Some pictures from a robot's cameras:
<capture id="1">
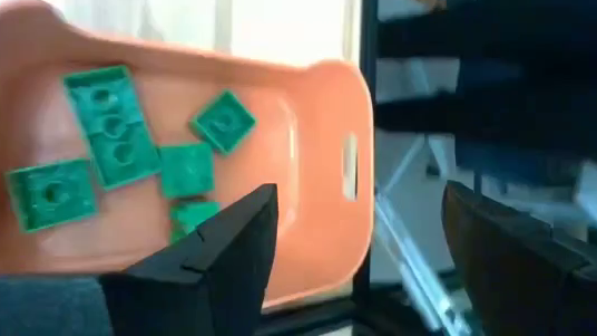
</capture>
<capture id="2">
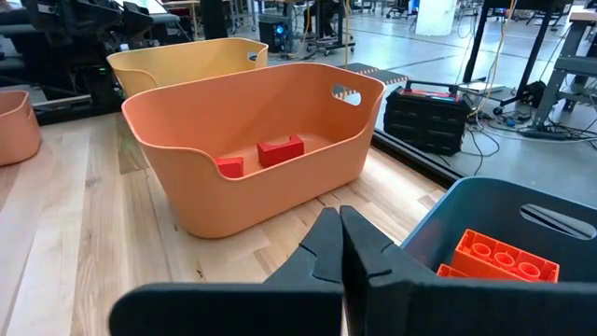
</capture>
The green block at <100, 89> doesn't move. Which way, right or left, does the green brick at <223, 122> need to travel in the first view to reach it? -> left
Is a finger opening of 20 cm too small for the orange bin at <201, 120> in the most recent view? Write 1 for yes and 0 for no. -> 1
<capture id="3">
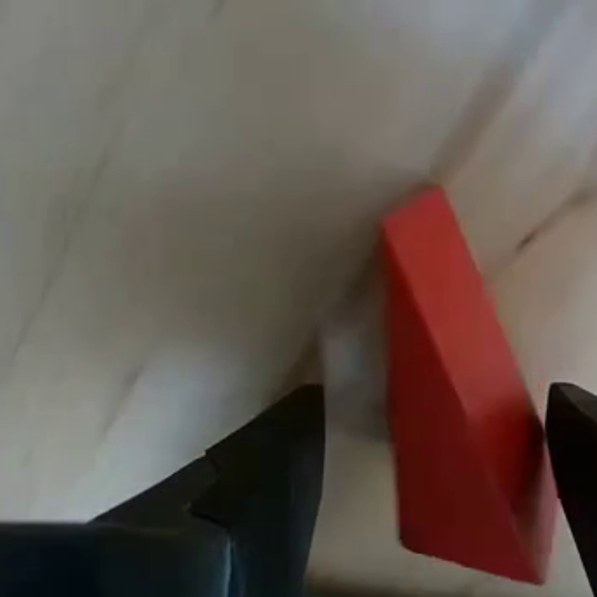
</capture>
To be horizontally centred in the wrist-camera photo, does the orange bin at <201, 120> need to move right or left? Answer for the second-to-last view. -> right
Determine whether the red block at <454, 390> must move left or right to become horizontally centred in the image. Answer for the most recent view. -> left
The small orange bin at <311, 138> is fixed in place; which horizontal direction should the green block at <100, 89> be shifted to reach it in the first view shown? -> right
